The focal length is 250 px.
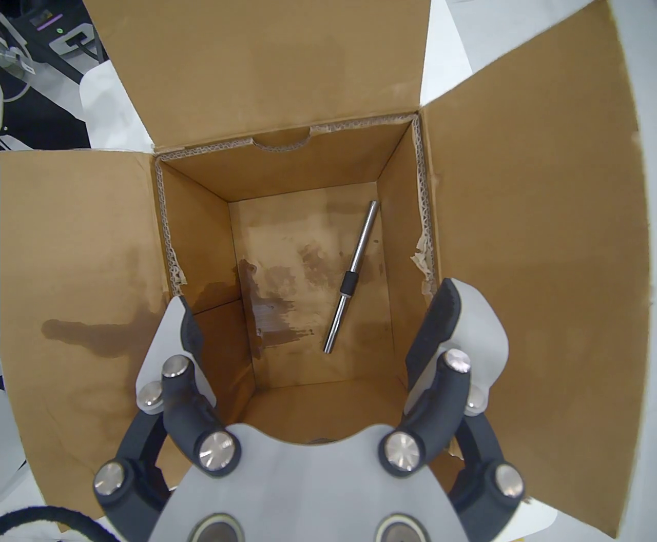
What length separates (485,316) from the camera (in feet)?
0.274

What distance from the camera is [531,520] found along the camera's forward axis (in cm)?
38.8

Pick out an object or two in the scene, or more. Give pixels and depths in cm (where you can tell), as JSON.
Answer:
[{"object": "metal rod", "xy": [352, 279], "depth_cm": 33.9}, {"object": "open cardboard box", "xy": [286, 169]}]

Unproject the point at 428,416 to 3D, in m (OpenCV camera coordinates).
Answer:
(0.028, 0.037, 0.064)

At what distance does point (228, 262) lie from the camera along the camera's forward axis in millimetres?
337

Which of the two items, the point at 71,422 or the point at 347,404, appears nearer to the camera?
the point at 71,422

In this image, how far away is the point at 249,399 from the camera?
13.88 inches

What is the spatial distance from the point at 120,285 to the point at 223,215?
0.168 meters

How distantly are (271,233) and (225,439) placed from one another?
325 millimetres

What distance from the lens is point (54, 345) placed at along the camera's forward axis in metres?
0.176

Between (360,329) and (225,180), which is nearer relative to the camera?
(225,180)

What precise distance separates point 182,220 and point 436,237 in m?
0.239

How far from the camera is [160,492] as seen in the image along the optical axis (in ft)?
0.225

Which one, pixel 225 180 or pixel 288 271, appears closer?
pixel 225 180

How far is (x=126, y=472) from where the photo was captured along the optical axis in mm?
66

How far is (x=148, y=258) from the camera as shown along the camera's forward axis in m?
0.211

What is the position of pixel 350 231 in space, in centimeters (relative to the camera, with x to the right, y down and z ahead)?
(4.2, -6.1, 35.8)

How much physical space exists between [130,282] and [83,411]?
10.4 centimetres
